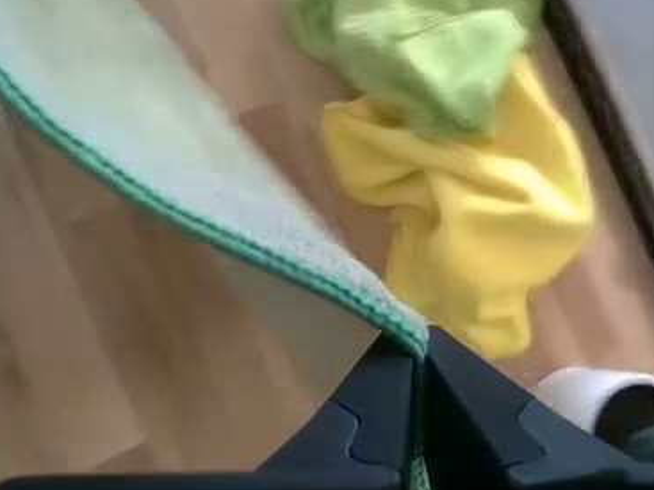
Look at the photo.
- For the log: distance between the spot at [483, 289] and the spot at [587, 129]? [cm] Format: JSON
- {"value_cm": 18.7}
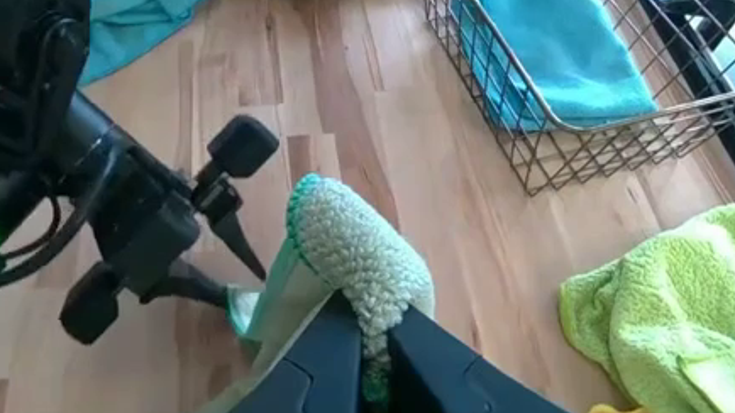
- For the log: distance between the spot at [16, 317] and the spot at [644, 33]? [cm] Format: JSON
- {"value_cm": 67.0}
